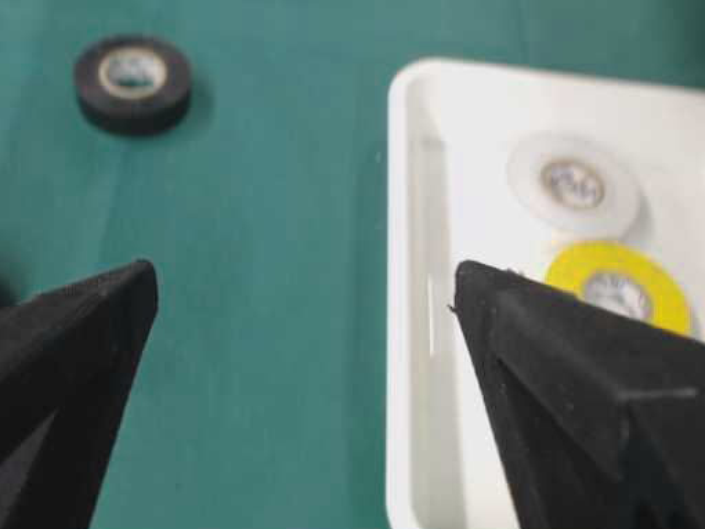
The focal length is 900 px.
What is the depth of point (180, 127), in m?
0.51
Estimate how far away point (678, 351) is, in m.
0.10
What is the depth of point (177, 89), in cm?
50.5
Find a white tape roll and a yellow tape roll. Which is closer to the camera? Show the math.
White tape roll: at (566, 178), depth ≈ 52.1 cm
Yellow tape roll: at (608, 275), depth ≈ 45.8 cm
Compare the depths: 45.8 < 52.1
Closer to the camera: yellow tape roll
